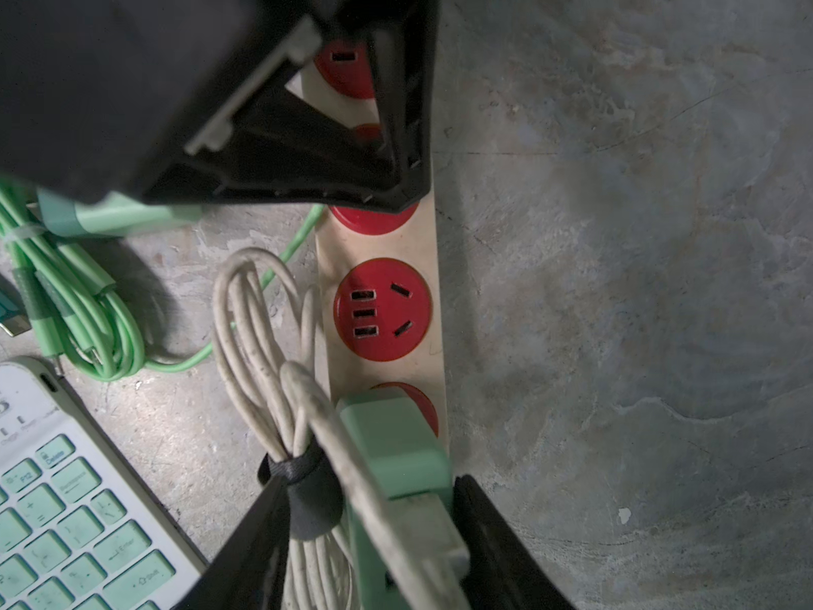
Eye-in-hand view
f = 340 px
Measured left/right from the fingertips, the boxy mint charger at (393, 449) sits 0.7 cm right.
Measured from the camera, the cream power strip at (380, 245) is 12.7 cm away.
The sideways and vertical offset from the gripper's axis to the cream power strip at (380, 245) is 0.6 cm right and 4.8 cm up.
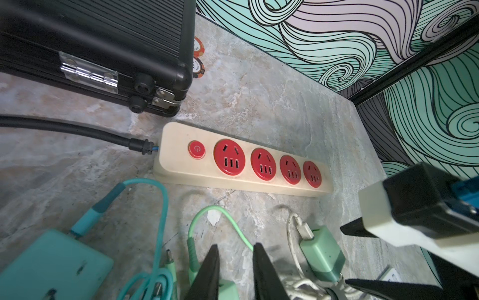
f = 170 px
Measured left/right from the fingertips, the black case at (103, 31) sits 9.2 cm left.
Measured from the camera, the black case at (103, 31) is 11.7 cm away.
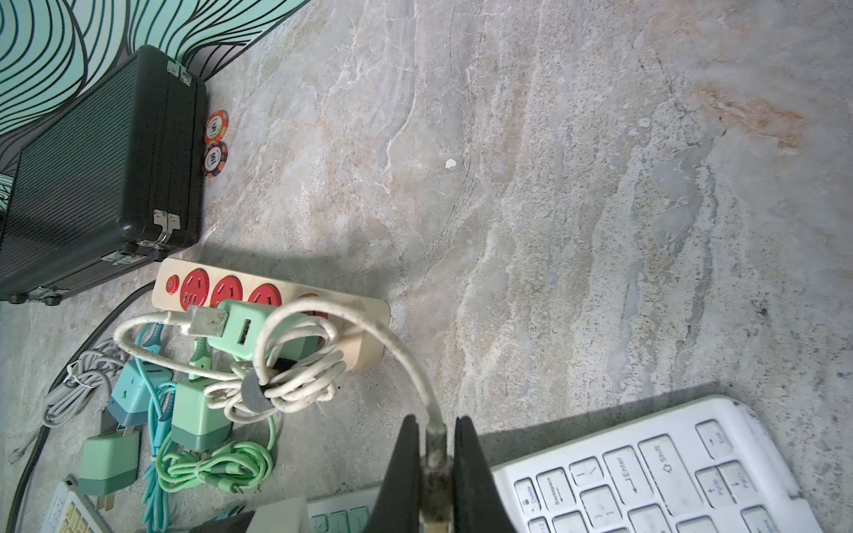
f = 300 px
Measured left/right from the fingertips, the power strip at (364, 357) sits 4.7 cm left.
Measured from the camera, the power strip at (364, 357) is 19.8 cm away.
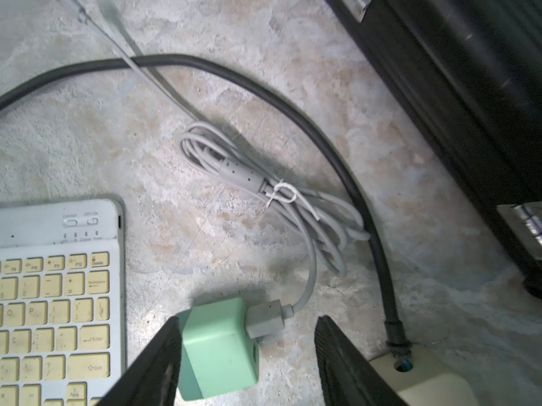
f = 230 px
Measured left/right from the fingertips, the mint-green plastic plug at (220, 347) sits 1.4 cm left.
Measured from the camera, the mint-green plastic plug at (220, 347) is 12.5 cm away.
